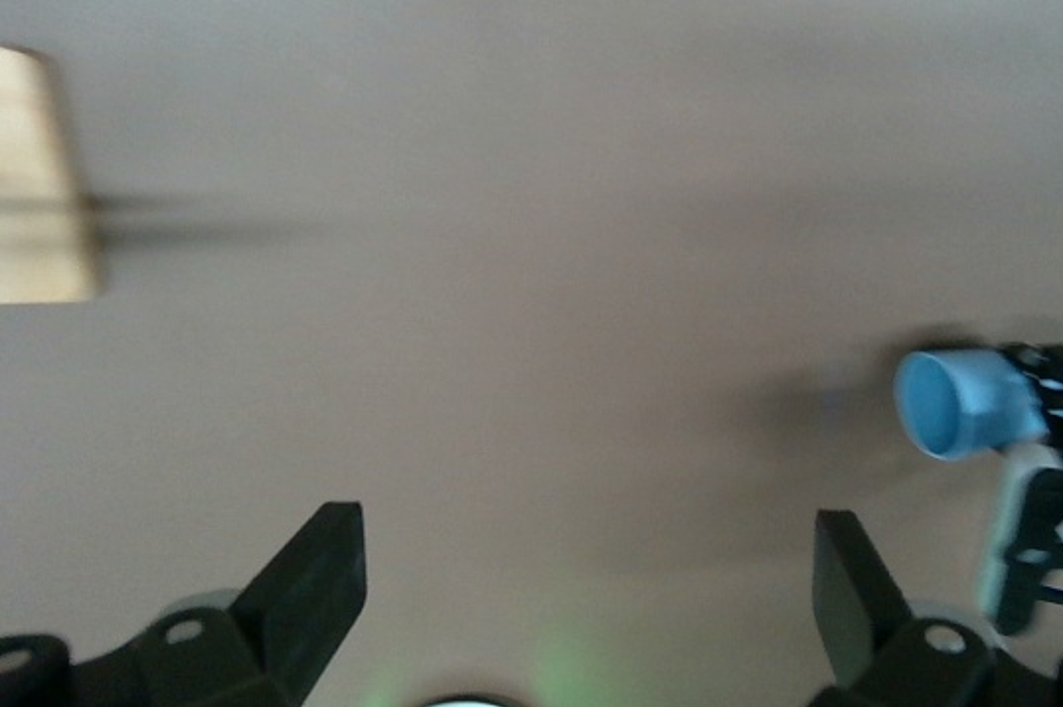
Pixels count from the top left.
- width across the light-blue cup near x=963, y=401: 8.8 cm
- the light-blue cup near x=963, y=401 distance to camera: 50.6 cm
